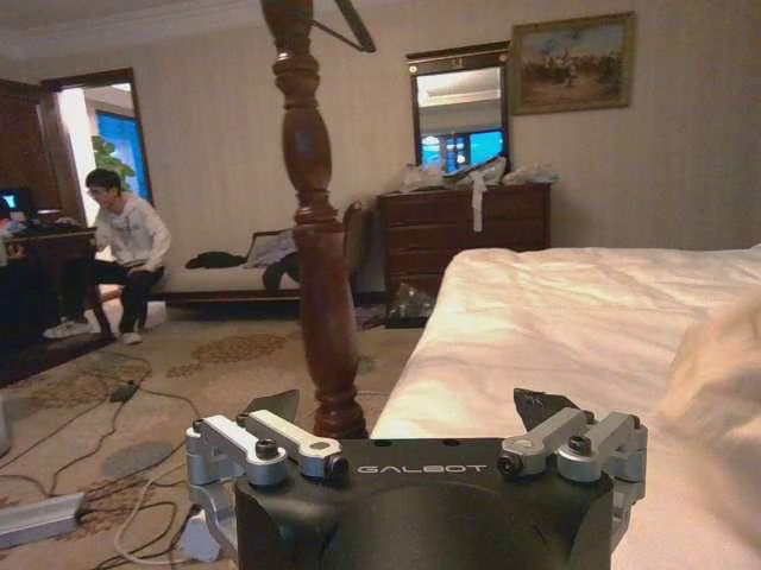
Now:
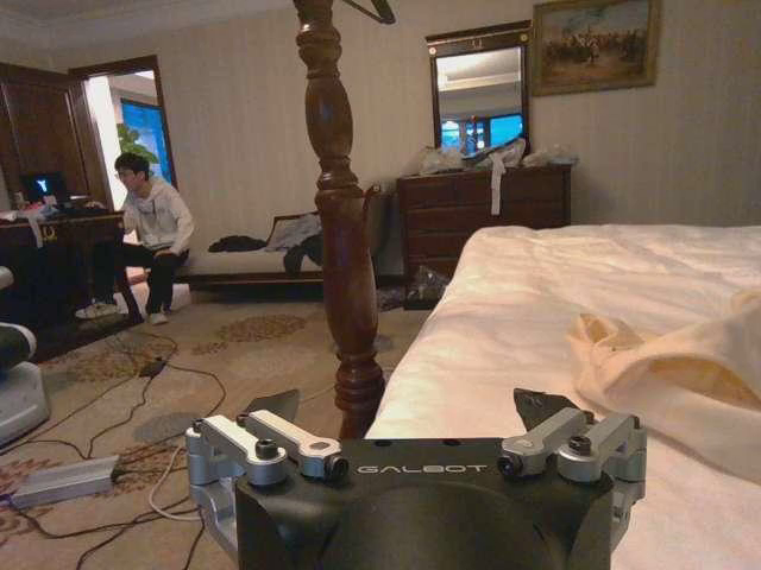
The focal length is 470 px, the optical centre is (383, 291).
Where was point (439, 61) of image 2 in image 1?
[419, 79]
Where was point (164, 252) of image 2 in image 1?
[138, 269]
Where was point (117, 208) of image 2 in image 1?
[89, 224]
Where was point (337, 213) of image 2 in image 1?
[315, 248]
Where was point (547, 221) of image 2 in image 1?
[529, 239]
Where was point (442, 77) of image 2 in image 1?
[423, 94]
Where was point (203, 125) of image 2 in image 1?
[181, 139]
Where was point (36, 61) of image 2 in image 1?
[6, 71]
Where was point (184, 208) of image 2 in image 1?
[160, 224]
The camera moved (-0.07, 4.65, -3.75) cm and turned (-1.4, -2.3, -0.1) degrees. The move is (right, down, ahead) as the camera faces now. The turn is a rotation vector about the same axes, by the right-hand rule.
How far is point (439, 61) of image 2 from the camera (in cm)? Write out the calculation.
In image 1: (419, 79)
Lens distortion: small
Corrected for the turn = (419, 79) rotated by (1.4, 2.3, 0.1) degrees = (439, 64)
Disparity in y = 64 − 61 = 3 px, too small to triangulate
Depth by eye ≈ 353.0 cm
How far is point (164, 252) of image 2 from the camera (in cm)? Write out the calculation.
In image 1: (138, 269)
Lens distortion: small
Corrected for the turn = (138, 269) rotated by (1.4, 2.3, 0.1) degrees = (161, 258)
Disparity in y = 258 − 252 = 6 px, too small to triangulate
Depth by eye ≈ 334.6 cm
